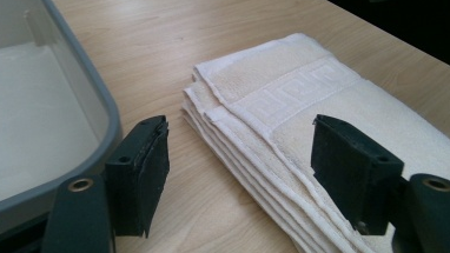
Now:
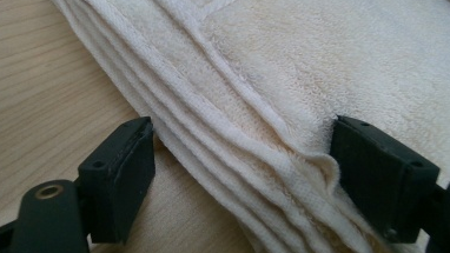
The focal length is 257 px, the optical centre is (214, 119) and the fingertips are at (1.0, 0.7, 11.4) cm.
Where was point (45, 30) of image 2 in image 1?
[182, 135]
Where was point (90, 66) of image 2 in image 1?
[207, 155]
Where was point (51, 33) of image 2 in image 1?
[185, 137]
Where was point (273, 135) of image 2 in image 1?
[307, 193]
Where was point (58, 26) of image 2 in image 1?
[188, 132]
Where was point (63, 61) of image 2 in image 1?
[193, 153]
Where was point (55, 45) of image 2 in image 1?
[188, 144]
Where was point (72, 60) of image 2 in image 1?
[197, 152]
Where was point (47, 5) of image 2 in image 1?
[181, 120]
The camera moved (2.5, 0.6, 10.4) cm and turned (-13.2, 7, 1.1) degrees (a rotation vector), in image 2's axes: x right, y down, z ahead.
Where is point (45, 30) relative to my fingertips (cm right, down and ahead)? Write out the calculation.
In image 1: (182, 135)
Lens distortion: small
With the camera's turn undone = (182, 135) rotated by (13.2, -7, -1.1) degrees = (148, 76)
Disparity in x = 148 - 45 = 103 px
Pixels from centre = 148 - 214 = -66 px
Depth = (focal length * move right - pixels from centre * move ahead) / disparity = (257 * 2.5 - (-66) * 10.4) / 103 = (642.5 - (-686.4)) / 103 = 1328.9 / 103 = 12.9 cm
Right of the camera = (x - centre x) * depth / focal length = (45 - 214) * 12.9 / 257 = -8.5 cm
Down from the camera = (y - centre y) * depth / focal length = (30 - 119) * 12.9 / 257 = -4.5 cm
Offset = (right, down, depth) - fingertips = (-8.5, -4.5, 12.9) - (1.0, 0.7, 11.4) = (-9.5, -5.2, 1.5) cm
If I closed now, would that point be between the fingertips? no
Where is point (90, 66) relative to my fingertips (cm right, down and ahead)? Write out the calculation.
In image 1: (207, 155)
Lens distortion: small
With the camera's turn undone = (207, 155) rotated by (13.2, -7, -1.1) degrees = (175, 96)
Disparity in x = 175 - 90 = 85 px
Pixels from centre = 175 - 214 = -39 px
Depth = (focal length * move right - pixels from centre * move ahead) / disparity = (257 * 2.5 - (-39) * 10.4) / 85 = (642.5 - (-405.6)) / 85 = 1048.1 / 85 = 12.3 cm
Right of the camera = (x - centre x) * depth / focal length = (90 - 214) * 12.3 / 257 = -5.9 cm
Down from the camera = (y - centre y) * depth / focal length = (66 - 119) * 12.3 / 257 = -2.5 cm
Offset = (right, down, depth) - fingertips = (-5.9, -2.5, 12.3) - (1.0, 0.7, 11.4) = (-6.9, -3.2, 0.9) cm
If I closed now, would that point be between the fingertips? no
